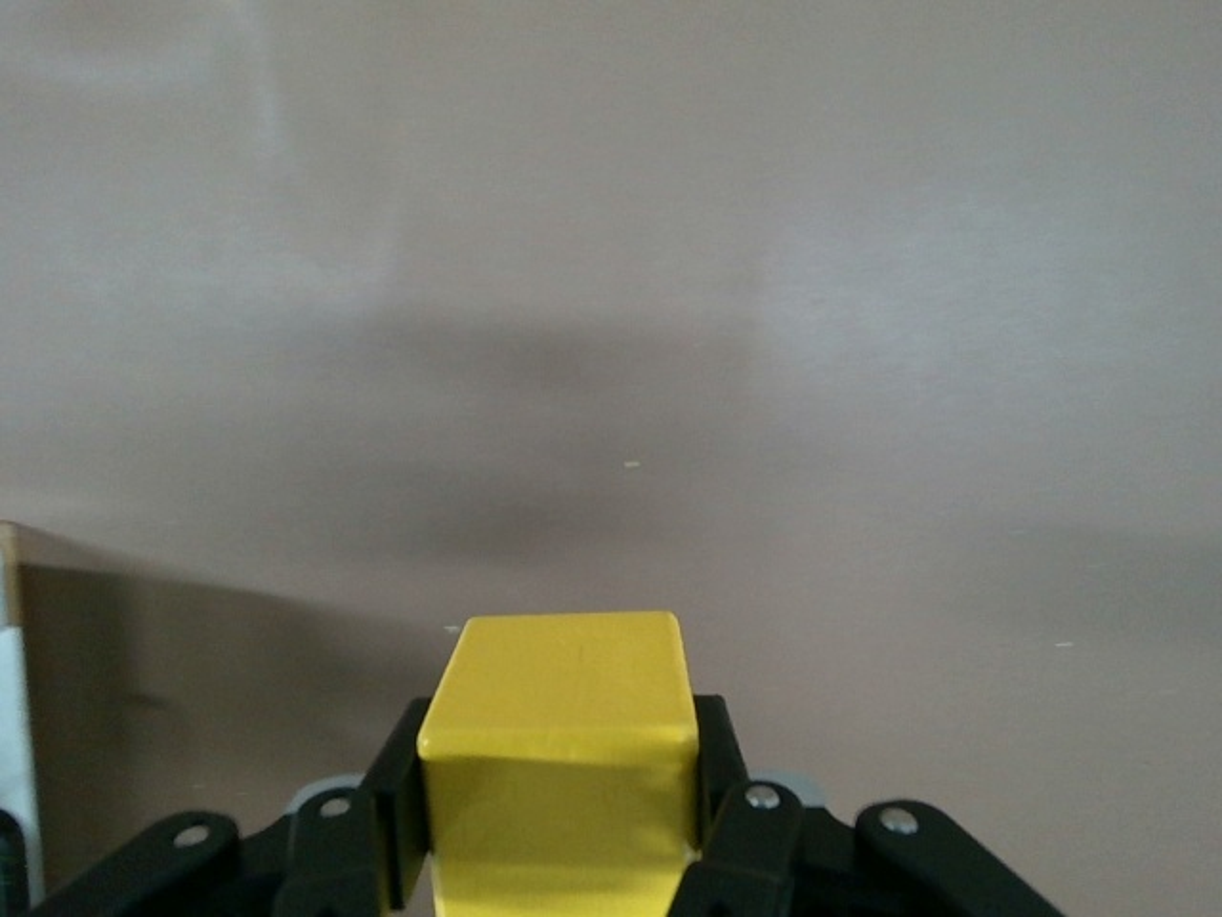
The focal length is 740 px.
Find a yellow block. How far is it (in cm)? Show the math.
Position in the image: (558, 744)
Endpoints: (424, 764), (694, 764)
Apparent size = 694 - 424 = 270 px
Actual size ≈ 4.7 cm
Depth = focal length × actual size / apparent size = 740 × 4.7 / 270 = 12.9 cm
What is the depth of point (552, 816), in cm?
12.8
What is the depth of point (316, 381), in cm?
44.3
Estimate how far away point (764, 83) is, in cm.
37.6
